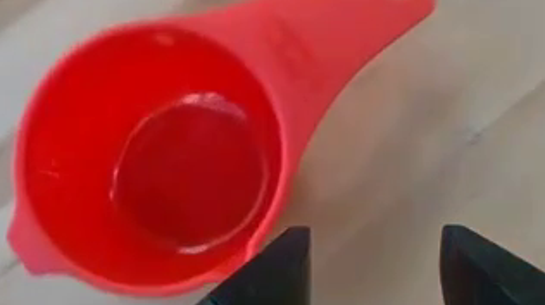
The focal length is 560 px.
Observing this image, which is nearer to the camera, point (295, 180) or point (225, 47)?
point (225, 47)

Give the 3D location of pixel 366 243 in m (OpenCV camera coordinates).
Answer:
(0.034, 0.033, 0.199)

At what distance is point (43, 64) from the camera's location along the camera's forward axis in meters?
0.22

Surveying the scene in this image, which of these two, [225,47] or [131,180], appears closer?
[225,47]

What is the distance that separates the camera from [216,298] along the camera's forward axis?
0.07 meters

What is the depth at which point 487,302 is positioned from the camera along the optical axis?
0.08 metres

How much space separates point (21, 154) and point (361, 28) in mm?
105

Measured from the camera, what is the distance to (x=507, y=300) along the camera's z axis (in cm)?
7.2

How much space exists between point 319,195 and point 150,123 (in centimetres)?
6.8

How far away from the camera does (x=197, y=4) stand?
0.22 m

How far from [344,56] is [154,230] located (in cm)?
9.5

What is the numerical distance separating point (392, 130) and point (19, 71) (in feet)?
0.47

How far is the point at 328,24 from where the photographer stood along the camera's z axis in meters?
0.17

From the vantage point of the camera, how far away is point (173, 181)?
0.21 meters

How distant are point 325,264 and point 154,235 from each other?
6.2 centimetres

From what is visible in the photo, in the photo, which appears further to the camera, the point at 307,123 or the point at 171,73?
the point at 171,73

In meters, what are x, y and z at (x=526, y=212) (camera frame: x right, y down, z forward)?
(0.092, 0.022, 0.193)

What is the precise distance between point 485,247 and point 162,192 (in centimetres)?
13.9

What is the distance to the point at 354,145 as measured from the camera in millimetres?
205

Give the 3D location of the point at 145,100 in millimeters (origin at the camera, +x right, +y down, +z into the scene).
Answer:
(-44, -18, 205)

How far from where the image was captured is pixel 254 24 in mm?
165
